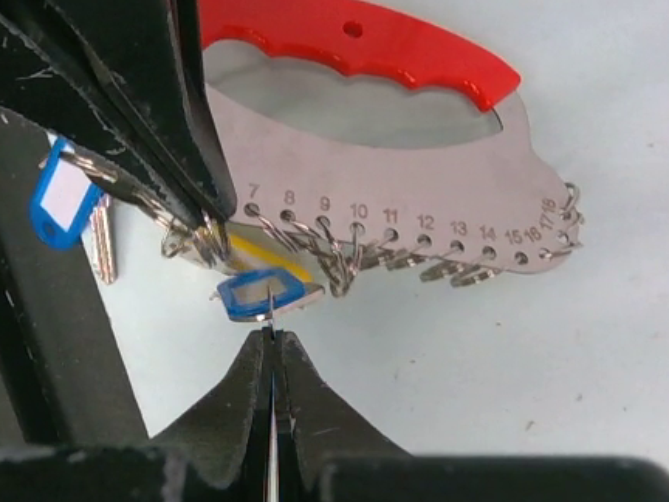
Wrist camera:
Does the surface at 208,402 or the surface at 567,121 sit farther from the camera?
The surface at 567,121.
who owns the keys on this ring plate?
Can't tell from the photo.
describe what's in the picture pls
Dark gripper jaws are at a blue-framed key tag beside a metal key holder with a red handle, numbered holes and several rings, on a white surface.
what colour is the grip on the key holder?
The grip is red.
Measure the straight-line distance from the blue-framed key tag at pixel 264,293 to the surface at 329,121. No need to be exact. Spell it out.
Eight centimetres.
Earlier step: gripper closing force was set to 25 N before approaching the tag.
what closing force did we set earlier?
25 N
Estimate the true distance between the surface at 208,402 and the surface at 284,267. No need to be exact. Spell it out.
Eight centimetres.
